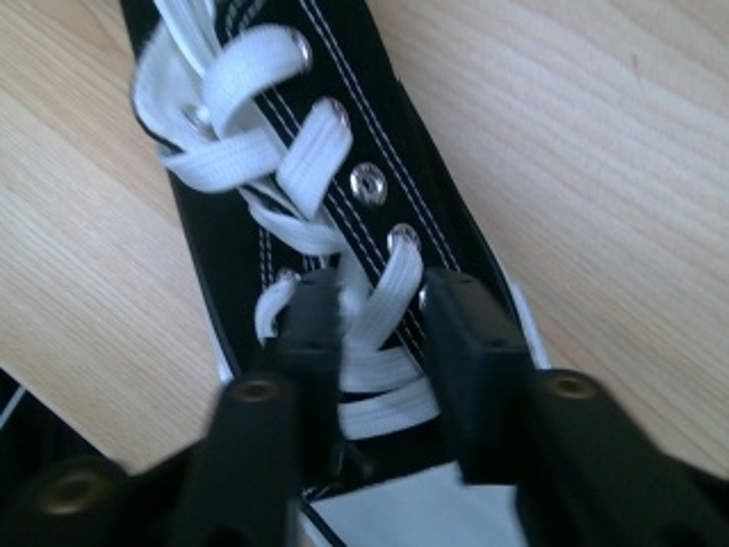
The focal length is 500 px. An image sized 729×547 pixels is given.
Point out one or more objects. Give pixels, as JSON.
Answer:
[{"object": "lowest white laces", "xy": [315, 147]}]

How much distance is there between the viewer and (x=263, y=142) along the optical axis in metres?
0.11

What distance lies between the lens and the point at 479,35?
0.17 m

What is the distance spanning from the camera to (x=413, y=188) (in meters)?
0.12

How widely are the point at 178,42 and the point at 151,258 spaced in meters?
0.08

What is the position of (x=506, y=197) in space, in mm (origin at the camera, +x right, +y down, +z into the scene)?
(48, -26, 171)

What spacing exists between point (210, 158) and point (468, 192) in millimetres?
90

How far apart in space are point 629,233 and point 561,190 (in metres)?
0.03

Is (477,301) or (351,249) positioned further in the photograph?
(351,249)

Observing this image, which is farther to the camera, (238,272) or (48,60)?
(48,60)

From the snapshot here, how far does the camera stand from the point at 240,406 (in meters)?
0.07

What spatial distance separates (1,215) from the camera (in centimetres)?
17.9

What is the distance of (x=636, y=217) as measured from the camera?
16.9 cm

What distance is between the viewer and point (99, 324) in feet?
0.58

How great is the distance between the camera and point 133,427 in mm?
174

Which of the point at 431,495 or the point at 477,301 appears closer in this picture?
the point at 477,301

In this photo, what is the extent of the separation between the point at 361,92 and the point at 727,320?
142 millimetres

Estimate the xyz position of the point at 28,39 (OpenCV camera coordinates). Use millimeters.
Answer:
(-128, -89, 181)
